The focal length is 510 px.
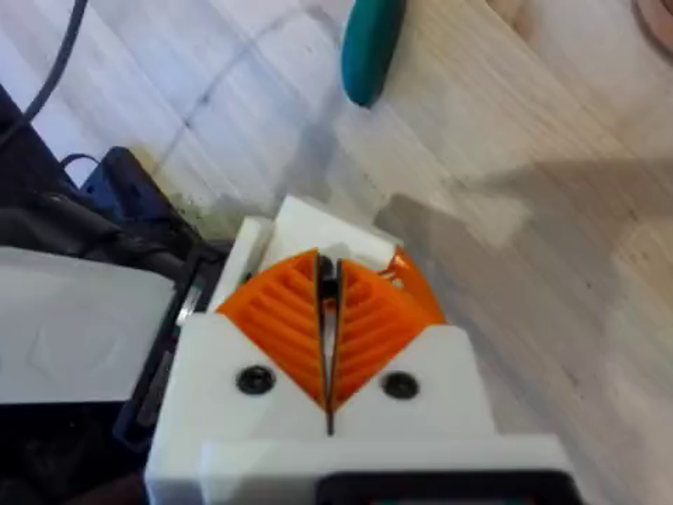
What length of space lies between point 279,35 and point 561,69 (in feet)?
0.673

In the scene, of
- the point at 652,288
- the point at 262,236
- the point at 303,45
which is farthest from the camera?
the point at 303,45

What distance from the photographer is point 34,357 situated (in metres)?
0.182

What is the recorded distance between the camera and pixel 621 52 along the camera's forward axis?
1.062 ft

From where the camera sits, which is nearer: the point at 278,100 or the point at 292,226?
the point at 292,226

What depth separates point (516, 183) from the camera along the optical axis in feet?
1.154

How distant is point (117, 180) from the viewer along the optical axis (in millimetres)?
446

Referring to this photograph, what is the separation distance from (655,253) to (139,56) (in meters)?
0.425

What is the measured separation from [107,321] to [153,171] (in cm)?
27.4

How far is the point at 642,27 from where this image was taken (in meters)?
0.318

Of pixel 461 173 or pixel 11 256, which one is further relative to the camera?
pixel 461 173

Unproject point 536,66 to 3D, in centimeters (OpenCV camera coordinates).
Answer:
(13.1, -12.3, 34.0)

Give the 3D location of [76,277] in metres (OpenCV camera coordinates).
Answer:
(-0.096, 0.009, 0.186)

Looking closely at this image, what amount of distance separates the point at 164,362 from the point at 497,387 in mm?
247

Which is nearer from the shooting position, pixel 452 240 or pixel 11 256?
pixel 11 256

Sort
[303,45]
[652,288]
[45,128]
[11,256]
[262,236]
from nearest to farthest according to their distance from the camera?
[11,256], [262,236], [652,288], [303,45], [45,128]

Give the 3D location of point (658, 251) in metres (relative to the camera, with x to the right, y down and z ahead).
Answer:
(0.203, -0.001, 0.330)

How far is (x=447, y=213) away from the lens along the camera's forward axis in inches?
14.52

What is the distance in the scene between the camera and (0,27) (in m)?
0.487

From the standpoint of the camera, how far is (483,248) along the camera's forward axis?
36.4 cm

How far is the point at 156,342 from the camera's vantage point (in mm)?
218

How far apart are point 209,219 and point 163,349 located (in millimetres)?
227

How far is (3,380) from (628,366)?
352 millimetres
